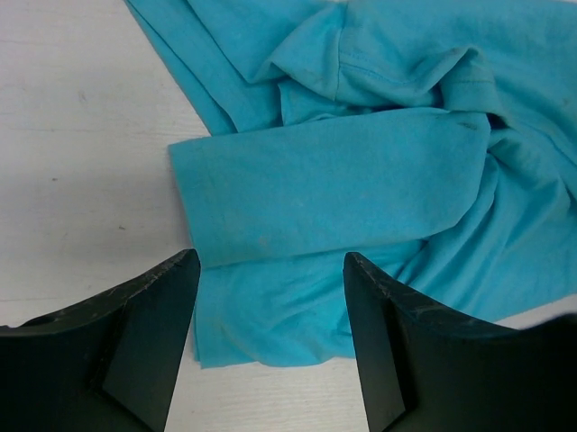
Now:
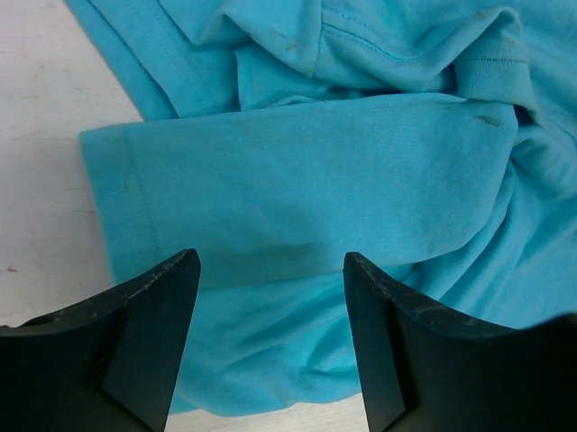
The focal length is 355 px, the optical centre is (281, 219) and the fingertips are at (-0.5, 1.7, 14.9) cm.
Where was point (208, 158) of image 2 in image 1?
[260, 161]
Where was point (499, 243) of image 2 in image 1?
[490, 223]
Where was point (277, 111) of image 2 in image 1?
[310, 125]
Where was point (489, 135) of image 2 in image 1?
[469, 137]
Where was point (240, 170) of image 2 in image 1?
[283, 169]
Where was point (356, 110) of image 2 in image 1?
[368, 122]
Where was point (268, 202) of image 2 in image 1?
[304, 193]
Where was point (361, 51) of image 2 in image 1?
[369, 80]
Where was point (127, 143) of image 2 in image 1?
[201, 152]
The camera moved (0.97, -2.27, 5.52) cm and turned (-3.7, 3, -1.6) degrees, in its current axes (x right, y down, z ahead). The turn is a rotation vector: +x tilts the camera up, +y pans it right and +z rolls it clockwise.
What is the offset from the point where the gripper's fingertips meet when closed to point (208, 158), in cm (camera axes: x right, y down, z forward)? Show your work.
In image 1: (260, 161)
Lens distortion: small
With the camera's turn undone = (260, 161) rotated by (3.7, -3, 1.6) degrees = (243, 136)
Disparity in x = 243 - 208 = 35 px
Pixels from centre = 243 - 281 = -38 px
Depth = (focal length × move right - pixels from centre × move ahead) / disparity = (355 × 0.97 - (-38) × 5.52) / 35 = (344.35 - (-209.76)) / 35 = 554.11 / 35 = 15.8 cm
Right of the camera = (x - centre x) × depth / focal length = (208 - 281) × 15.8 / 355 = -3.2 cm
Down from the camera = (y - centre y) × depth / focal length = (158 - 219) × 15.8 / 355 = -2.7 cm
From the fingertips = (right, down, depth) - fingertips = (-3.2, -2.7, 15.8) - (-0.5, 1.7, 14.9) = (-2.7, -4.4, 0.9) cm
Would closing now pinch that exact spot? no
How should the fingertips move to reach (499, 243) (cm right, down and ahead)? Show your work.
In image 1: (490, 223)
Lens distortion: small
With the camera's turn undone = (490, 223) rotated by (3.7, -3, 1.6) degrees = (466, 206)
Disparity in y = 206 - 243 = -37 px
Pixels from centre = 206 - 219 = -13 px
Depth = (focal length × move down - pixels from centre × move ahead) / disparity = (355 × (-2.27) - (-13) × 5.52) / (-37) = (-805.85 - (-71.76)) / (-37) = -734.09 / (-37) = 19.8 cm
Right of the camera ≈ 12.3 cm
Down from the camera ≈ 1.4 cm
From the fingertips = (right, down, depth) - fingertips = (12.3, 1.4, 19.8) - (-0.5, 1.7, 14.9) = (12.8, -0.3, 4.9) cm
Would closing now pinch that exact spot? no
